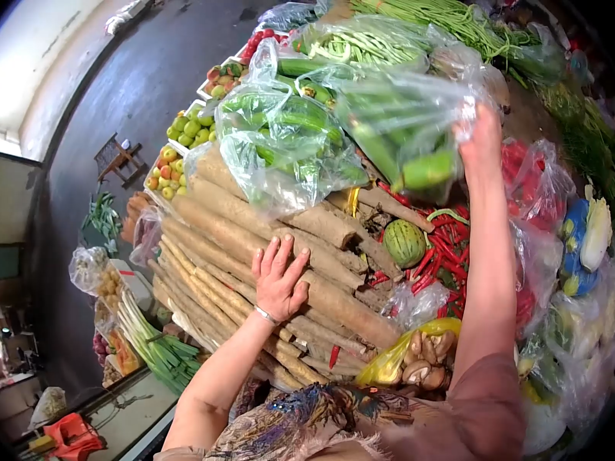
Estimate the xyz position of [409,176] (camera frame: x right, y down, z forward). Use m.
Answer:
(0.165, -0.086, 0.350)

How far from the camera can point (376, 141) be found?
1.260ft

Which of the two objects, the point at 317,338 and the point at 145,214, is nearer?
the point at 317,338

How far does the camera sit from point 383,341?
0.381 m

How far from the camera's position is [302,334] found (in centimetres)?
44.5

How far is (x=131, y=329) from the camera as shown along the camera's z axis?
95.7 cm

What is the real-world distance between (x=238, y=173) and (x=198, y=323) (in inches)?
15.56

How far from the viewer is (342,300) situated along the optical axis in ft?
1.278

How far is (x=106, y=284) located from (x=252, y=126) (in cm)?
158.5

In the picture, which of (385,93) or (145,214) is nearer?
(385,93)

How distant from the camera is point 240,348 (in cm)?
34.8

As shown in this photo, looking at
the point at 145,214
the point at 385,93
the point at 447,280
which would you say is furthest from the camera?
the point at 145,214

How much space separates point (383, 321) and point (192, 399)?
13.36 inches

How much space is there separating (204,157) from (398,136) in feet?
1.285

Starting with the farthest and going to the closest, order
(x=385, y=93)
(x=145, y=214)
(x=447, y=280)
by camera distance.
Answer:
(x=145, y=214)
(x=447, y=280)
(x=385, y=93)

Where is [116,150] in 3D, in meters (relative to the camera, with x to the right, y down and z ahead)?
(-1.290, -0.546, 1.143)

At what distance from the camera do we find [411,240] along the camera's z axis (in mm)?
411

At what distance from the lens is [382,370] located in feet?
1.251

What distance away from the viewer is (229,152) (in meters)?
0.336

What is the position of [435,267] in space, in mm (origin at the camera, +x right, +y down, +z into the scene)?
(266, 76, 436)

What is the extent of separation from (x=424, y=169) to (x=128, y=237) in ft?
4.470

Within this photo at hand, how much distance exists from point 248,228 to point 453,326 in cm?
44.5

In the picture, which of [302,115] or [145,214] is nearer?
[302,115]
